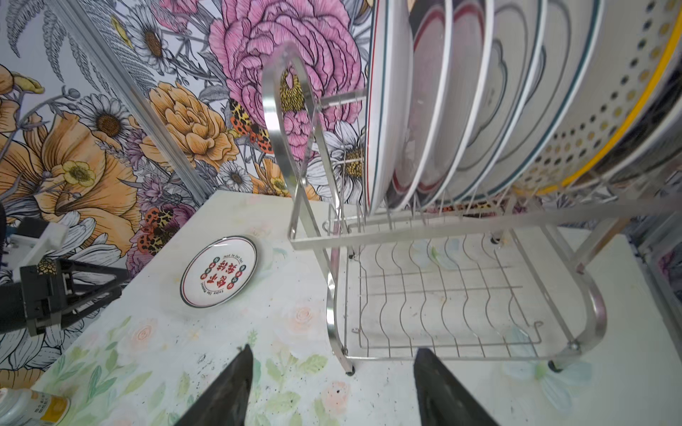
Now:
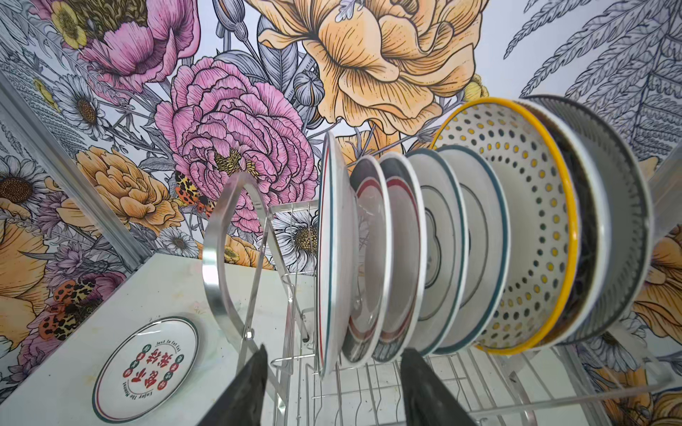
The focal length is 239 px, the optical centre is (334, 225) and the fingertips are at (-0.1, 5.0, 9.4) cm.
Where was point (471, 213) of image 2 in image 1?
[553, 25]
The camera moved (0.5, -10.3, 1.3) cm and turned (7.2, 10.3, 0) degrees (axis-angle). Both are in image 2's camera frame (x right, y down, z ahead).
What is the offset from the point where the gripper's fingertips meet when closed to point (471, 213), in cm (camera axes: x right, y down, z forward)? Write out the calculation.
Same point in image 1: (553, 25)
Lens distortion: small
With the camera's turn undone = (553, 25) rotated by (-7.2, -10.3, 0) degrees = (471, 91)
Disparity in y = 91 - 213 = -122 px
Pixels from centre = 91 - 225 = -134 px
Depth = (focal length × move down - pixels from centre × move ahead) / disparity = (239 × (-10.3) - (-134) × 1.3) / (-122) = (-2461.7 - (-174.2)) / (-122) = -2287.5 / (-122) = 18.8 cm
Right of the camera = (x - centre x) × depth / focal length = (471 - 334) × 18.8 / 239 = 10.8 cm
Down from the camera = (y - centre y) × depth / focal length = (213 - 225) × 18.8 / 239 = -0.9 cm
Offset = (right, down, depth) - fingertips = (10.8, -0.9, 18.8) - (-0.1, 5.0, 9.4) = (10.9, -5.9, 9.4) cm
Would closing now pinch that exact spot? no
